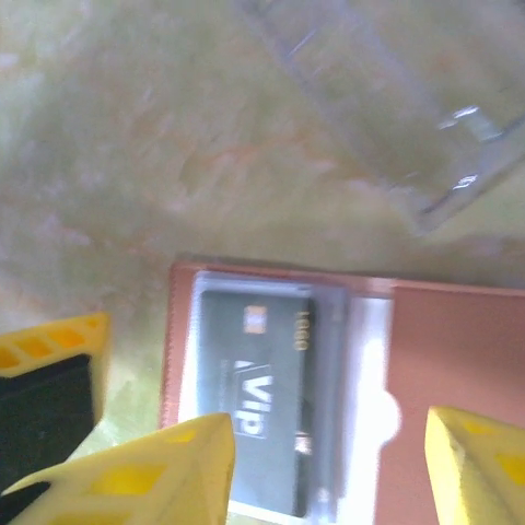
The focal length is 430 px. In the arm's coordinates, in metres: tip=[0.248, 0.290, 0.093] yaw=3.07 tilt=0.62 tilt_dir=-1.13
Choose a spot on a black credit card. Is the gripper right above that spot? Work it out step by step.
Black credit card: at (256, 345)
Where the gripper would land: (394, 373)
Offset right in the picture ≈ -0.054 m
Offset up in the picture ≈ 0.011 m
Picture right, in the arm's axes = (cos(yaw), sin(yaw)) = (cos(3.07), sin(3.07)) = (-0.997, 0.072)
Picture up, in the arm's axes = (-sin(yaw), cos(yaw)) = (-0.072, -0.997)
Move = offset right · picture right + offset up · picture up = -0.054 · (-0.997, 0.072) + 0.011 · (-0.072, -0.997) = (0.053, -0.015) m
Target = tip + move = (0.248, 0.290) + (0.053, -0.015) = (0.301, 0.275) m
Length of the move = √(0.053² + (-0.015)²) = 0.055 m
Lined up (within 0.02 m)? 0.055 ≥ 0.02, so no
